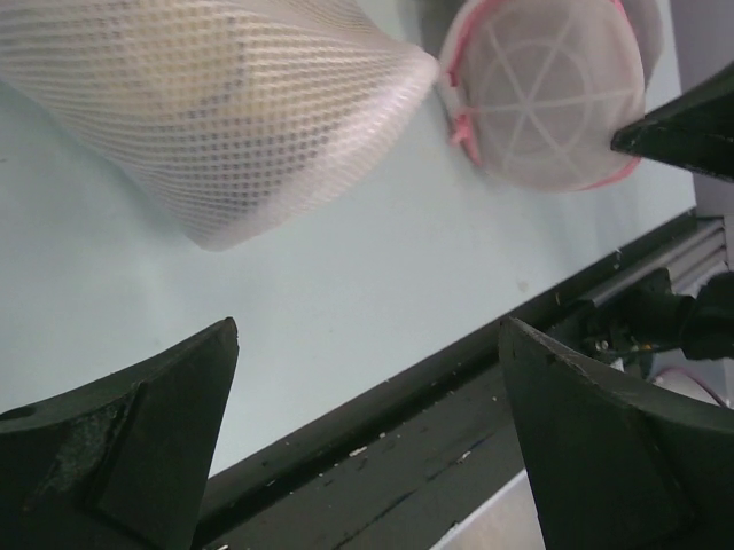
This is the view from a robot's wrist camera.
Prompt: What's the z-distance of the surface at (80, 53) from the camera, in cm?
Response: Approximately 14.7 centimetres

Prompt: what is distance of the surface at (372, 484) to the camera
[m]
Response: Approximately 0.353 metres

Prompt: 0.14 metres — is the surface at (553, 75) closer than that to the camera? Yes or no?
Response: No

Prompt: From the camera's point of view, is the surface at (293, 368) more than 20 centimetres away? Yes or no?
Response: Yes

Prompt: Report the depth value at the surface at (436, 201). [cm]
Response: Approximately 38.7 centimetres

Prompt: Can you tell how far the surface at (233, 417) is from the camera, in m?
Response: Approximately 0.296 metres

